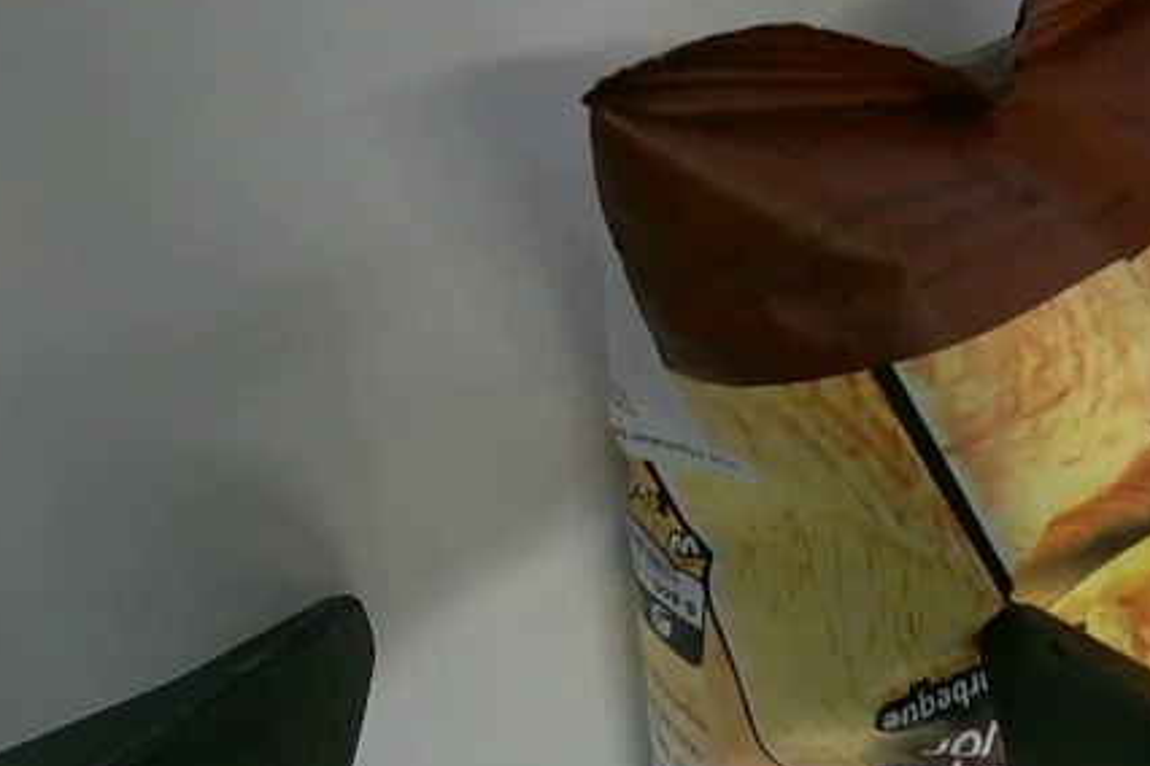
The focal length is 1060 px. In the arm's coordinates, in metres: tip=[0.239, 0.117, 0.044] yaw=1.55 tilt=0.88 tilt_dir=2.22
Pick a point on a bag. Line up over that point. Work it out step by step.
Bag: at (965, 322)
Where the gripper would land: (528, 549)
Gap right in the image ~ 0.017 m
Gap up in the image ~ 0.046 m
Image right, in the arm's axes = (cos(yaw), sin(yaw)) = (cos(1.55), sin(1.55)) = (0.021, 1.000)
Image up, in the arm's axes = (-sin(yaw), cos(yaw)) = (-1.000, 0.021)
Move = gap right * image right + gap up * image up = 0.017 * (0.021, 1.000) + 0.046 * (-1.000, 0.021) = (-0.046, 0.018) m
Target = tip + move = (0.239, 0.117) + (-0.046, 0.018) = (0.193, 0.135) m
Length of the move = sqrt((-0.046)**2 + 0.018**2) = 0.049 m
Lined up before moving (within 0.02 m)? 0.049 >= 0.02, so no
